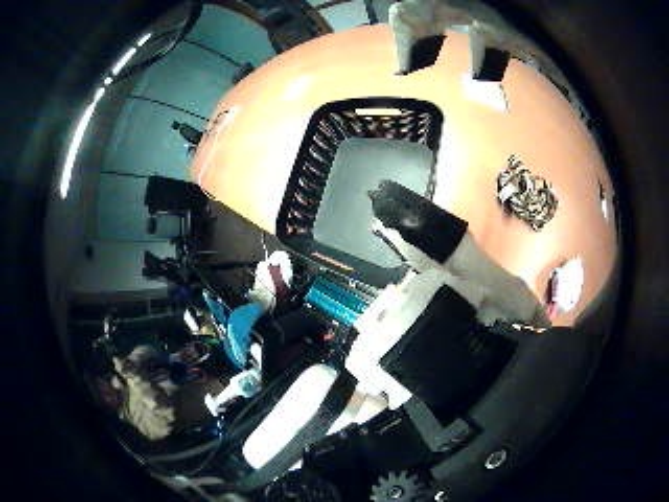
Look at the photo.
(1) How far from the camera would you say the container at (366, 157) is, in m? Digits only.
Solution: 0.387
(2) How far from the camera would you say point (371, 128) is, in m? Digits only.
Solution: 0.345
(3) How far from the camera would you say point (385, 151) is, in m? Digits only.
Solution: 0.361
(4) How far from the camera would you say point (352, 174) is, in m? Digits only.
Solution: 0.408
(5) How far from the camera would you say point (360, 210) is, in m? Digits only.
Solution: 0.397
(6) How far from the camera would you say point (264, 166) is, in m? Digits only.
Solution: 0.614
